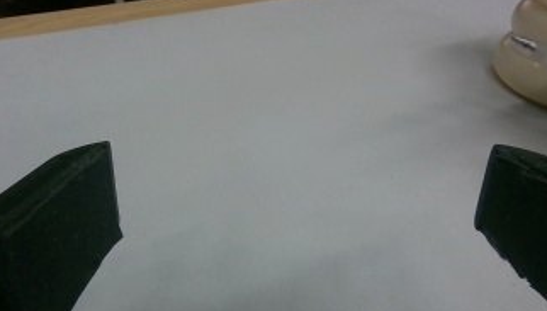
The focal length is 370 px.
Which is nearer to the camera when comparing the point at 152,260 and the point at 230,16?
the point at 152,260

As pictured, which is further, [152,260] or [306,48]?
[306,48]

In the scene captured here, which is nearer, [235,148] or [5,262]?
[5,262]

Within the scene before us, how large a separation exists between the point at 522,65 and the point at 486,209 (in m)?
0.258

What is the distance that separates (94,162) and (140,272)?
0.107 meters

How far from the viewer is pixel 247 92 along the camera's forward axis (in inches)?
10.79

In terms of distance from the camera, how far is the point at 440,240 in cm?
19.2

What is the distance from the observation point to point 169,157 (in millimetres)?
220

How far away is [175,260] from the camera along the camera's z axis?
0.172 m

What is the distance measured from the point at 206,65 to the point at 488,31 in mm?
299

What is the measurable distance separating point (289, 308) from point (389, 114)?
0.162 metres

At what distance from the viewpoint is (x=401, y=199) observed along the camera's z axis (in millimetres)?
210

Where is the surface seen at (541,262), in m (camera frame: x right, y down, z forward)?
(0.052, 0.021, 0.074)

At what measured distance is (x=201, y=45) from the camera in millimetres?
322

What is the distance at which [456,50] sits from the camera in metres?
0.349

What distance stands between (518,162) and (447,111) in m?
0.217

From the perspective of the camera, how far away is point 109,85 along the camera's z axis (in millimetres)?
267

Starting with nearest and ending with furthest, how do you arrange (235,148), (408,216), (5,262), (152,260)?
(5,262) < (152,260) < (408,216) < (235,148)

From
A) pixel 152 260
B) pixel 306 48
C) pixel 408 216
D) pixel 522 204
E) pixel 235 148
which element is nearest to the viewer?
pixel 522 204

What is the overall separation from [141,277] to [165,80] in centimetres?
16.0

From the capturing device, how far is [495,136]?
0.848 feet

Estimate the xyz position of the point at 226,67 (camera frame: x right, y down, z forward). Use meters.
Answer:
(-0.038, -0.072, 0.298)

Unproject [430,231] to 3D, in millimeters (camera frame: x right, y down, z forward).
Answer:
(82, 40, 196)
